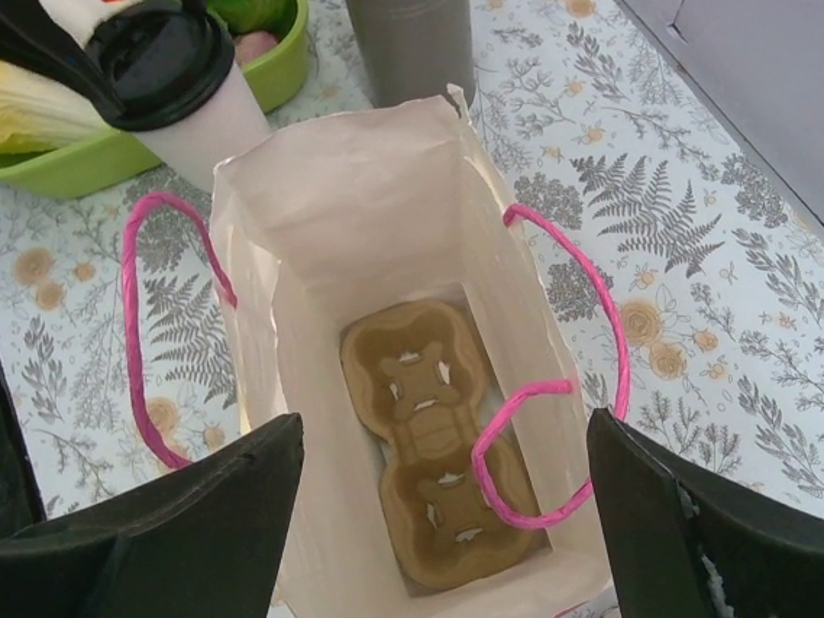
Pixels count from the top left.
Would tapping the lid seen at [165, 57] from the left move it closer to the middle of the image? Answer: Yes.
If you covered the right half of this photo with your hand, would most of the lid still be visible? Answer: Yes.
